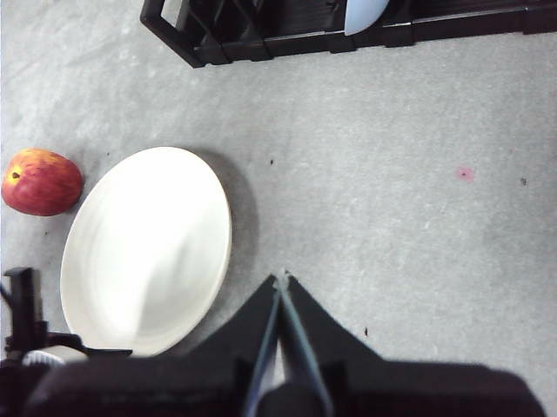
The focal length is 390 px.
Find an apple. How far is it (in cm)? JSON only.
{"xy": [38, 181], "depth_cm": 40.4}
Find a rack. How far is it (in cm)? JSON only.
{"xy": [288, 31], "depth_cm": 36.7}
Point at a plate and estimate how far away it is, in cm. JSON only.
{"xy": [149, 248], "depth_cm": 39.2}
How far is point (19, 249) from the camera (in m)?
0.480
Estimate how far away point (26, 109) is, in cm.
54.6
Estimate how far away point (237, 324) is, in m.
0.093
